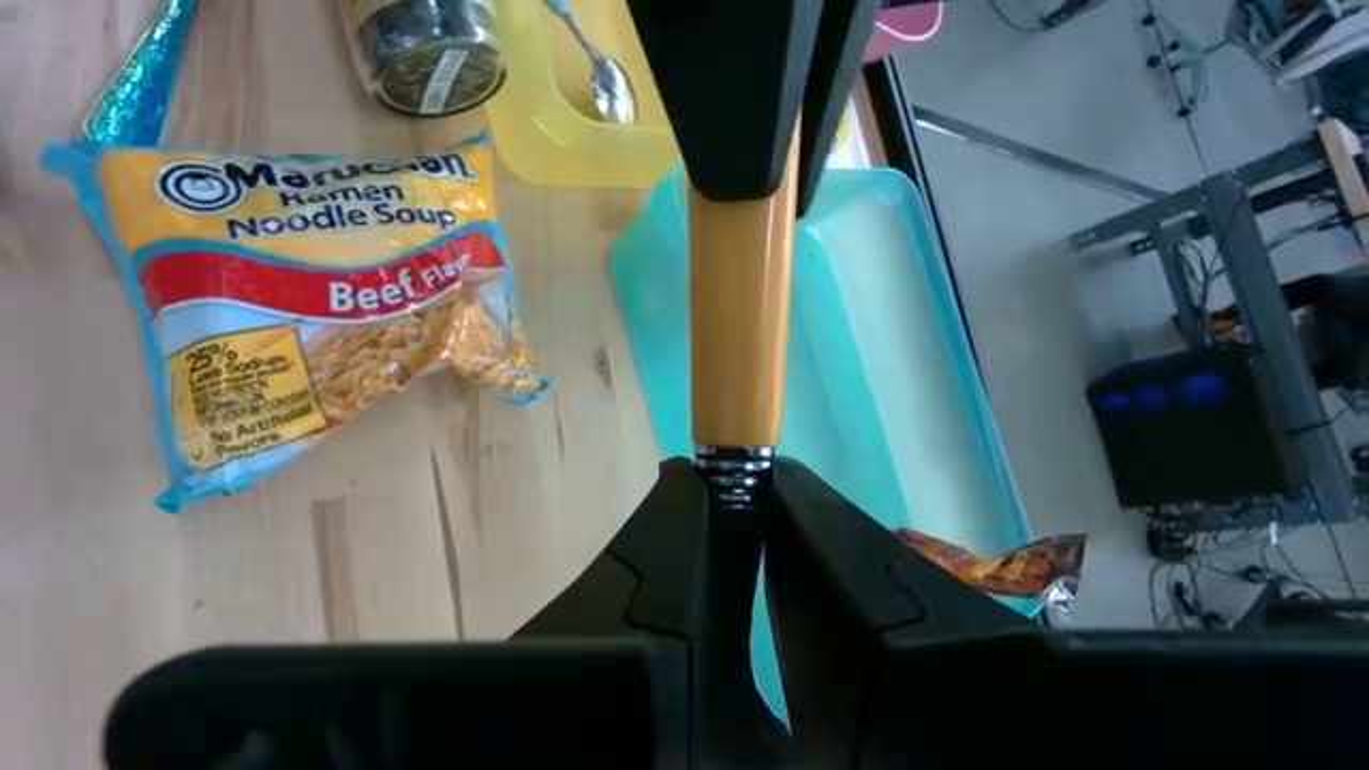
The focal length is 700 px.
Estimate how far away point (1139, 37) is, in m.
4.165
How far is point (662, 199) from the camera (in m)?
0.296
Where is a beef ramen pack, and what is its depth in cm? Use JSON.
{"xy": [321, 300], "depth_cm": 21.5}
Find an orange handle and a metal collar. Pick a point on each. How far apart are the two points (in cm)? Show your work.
Orange handle: pixel (736, 321), depth ~ 9.7 cm
Metal collar: pixel (734, 463), depth ~ 9.9 cm
Offset across the image ~ 2.0 cm
Depth offset = 9.9 - 9.7 = 0.2 cm
Distance = sqrt(offset across the image**2 + depth offset**2) = sqrt(2.0**2 + 0.2**2) = 2.0 cm
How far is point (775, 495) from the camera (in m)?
0.097
